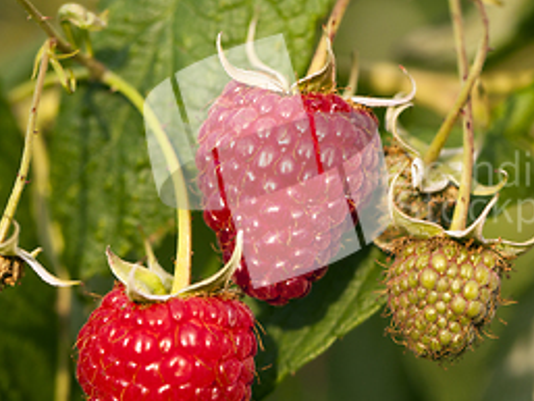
The width of the red ripe raspberry at (285, 173) is 1.8 cm.
The width of the green unripe raspberry at (441, 296) is 1.3 cm.
